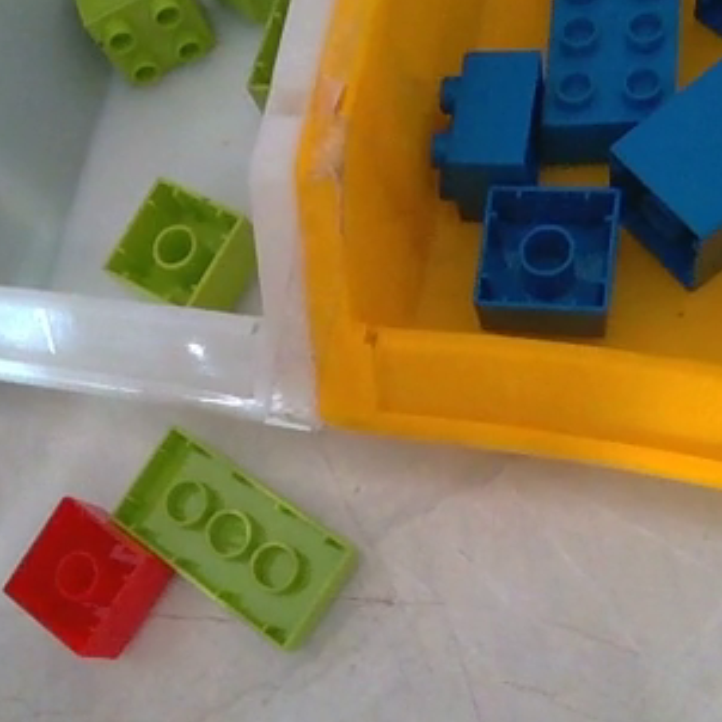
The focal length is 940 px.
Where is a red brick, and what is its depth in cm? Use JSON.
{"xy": [87, 574], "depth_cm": 25.0}
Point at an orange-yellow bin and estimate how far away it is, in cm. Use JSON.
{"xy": [608, 398], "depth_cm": 19.8}
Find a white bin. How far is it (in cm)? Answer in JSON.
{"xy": [13, 125], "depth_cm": 27.1}
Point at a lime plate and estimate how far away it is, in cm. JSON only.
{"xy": [237, 539], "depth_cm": 25.3}
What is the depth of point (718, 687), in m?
0.22
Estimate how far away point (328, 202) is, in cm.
19.0
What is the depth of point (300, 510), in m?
0.24
